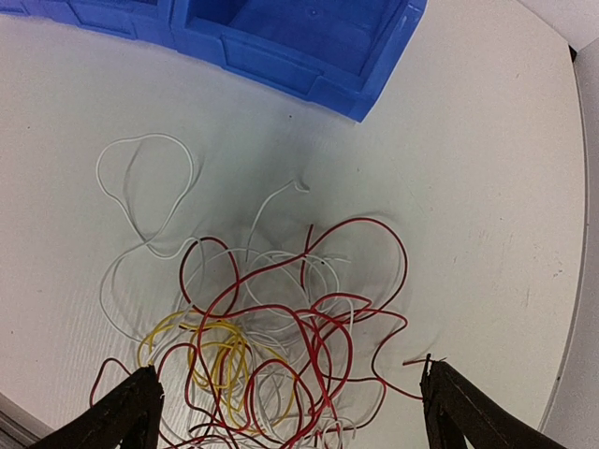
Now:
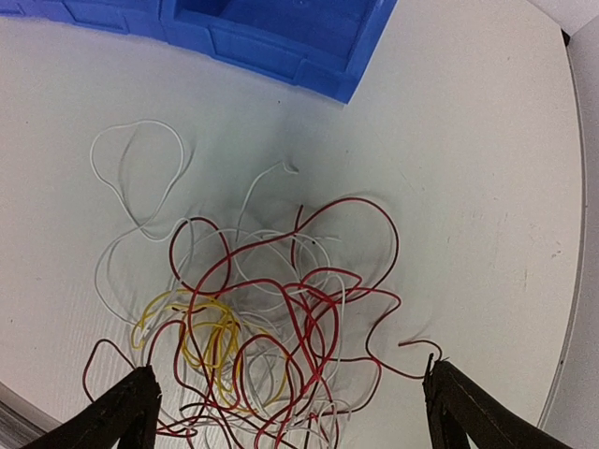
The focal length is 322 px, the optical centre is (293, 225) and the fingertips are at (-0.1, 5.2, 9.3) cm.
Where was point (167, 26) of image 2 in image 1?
[177, 34]
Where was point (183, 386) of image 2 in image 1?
[192, 408]
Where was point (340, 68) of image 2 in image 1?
[356, 87]
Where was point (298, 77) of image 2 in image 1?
[312, 93]
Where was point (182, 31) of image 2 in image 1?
[193, 40]
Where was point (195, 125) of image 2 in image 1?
[204, 139]
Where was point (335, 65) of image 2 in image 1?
[351, 84]
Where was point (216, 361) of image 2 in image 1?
[224, 381]
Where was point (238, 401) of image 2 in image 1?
[248, 423]
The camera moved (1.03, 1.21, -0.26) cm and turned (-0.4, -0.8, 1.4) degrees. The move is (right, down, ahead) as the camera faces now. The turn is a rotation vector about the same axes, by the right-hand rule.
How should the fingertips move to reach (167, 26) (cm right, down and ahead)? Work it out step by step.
Same point in image 1: (177, 34)
Lens distortion: too large to triangulate
Depth by eye ≈ 19.5 cm
Right of the camera ≈ -9.3 cm
Down from the camera ≈ -14.7 cm
From the fingertips = (right, down, depth) - fingertips = (-9.3, -14.7, 19.5) - (-0.1, 5.2, 9.3) = (-9.2, -19.9, 10.2) cm
Is that point where the fingertips would close? no
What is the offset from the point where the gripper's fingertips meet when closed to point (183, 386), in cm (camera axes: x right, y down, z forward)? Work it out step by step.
Same point in image 1: (192, 408)
Lens distortion: too large to triangulate
Depth by eye ≈ 20.3 cm
Right of the camera ≈ -7.9 cm
Down from the camera ≈ 11.6 cm
From the fingertips = (right, down, depth) - fingertips = (-7.9, 11.6, 20.3) - (-0.1, 5.2, 9.3) = (-7.8, 6.4, 11.0) cm
Is that point where the fingertips would close? no
